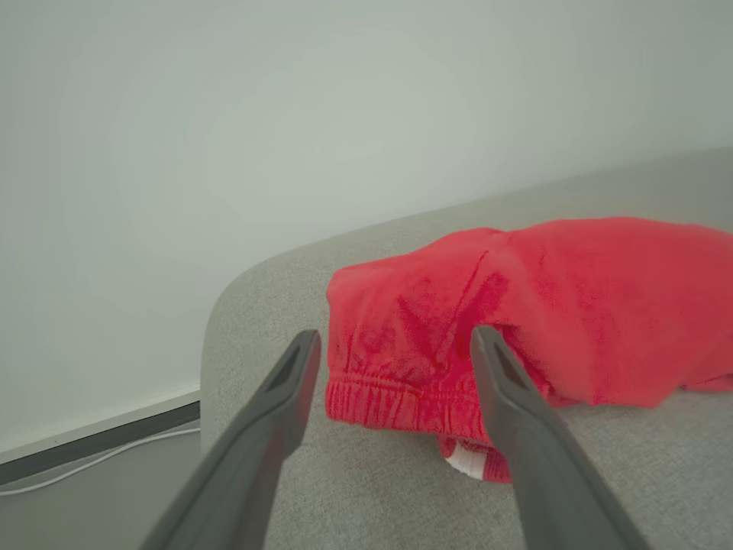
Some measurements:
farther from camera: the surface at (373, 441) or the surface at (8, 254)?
surface at (8, 254)
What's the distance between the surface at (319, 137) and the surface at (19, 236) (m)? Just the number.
0.374
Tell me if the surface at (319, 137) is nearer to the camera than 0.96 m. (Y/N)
Y
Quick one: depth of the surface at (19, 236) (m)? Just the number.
0.458
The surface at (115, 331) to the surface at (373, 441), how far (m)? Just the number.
0.533
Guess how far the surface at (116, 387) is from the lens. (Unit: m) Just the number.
0.610
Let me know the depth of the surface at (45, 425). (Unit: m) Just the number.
0.601
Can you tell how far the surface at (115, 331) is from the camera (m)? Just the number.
0.562
